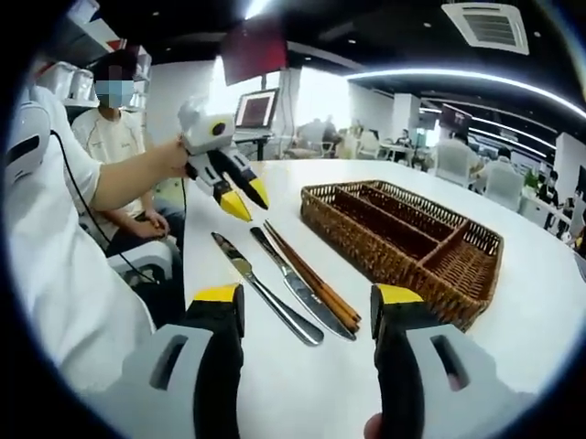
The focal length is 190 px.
Query: I want the one farther from the camera, the basket @ column 403, row 240 or point column 359, row 200.
Result: point column 359, row 200
Query: From this vantage point, how far off is the chopsticks @ column 313, row 277 in inches? Digits only.
Result: 8.5
Query: I want to know how far point column 325, row 110 is from the camera. (in inches) Digits only.
Result: 177.8
Query: Which would the camera see as farther away: point column 453, row 259 or point column 305, row 109?
Result: point column 305, row 109
